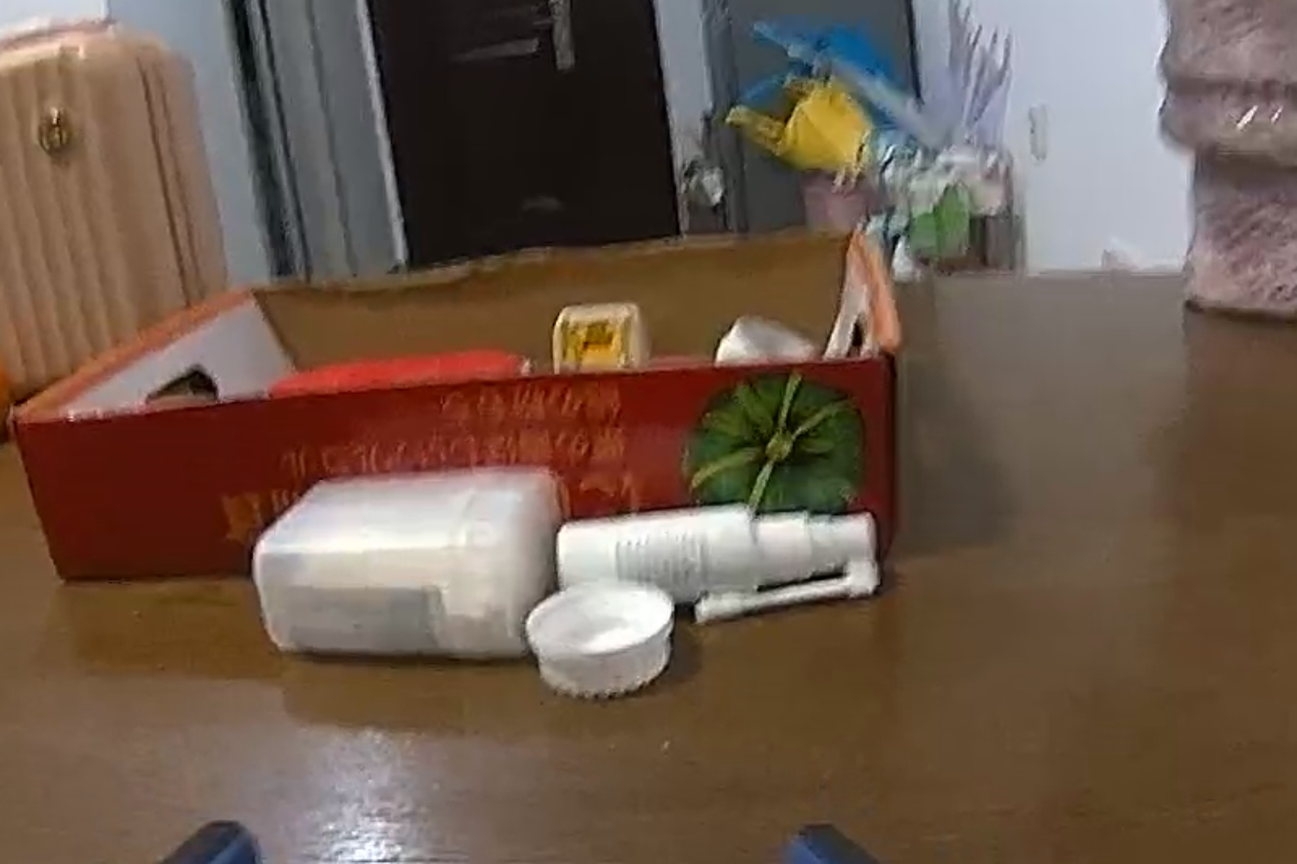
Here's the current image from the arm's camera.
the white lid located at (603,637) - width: 0.04 m
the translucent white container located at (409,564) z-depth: 0.34 m
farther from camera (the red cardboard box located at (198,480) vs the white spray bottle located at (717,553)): the red cardboard box
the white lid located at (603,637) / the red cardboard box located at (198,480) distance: 0.17 m
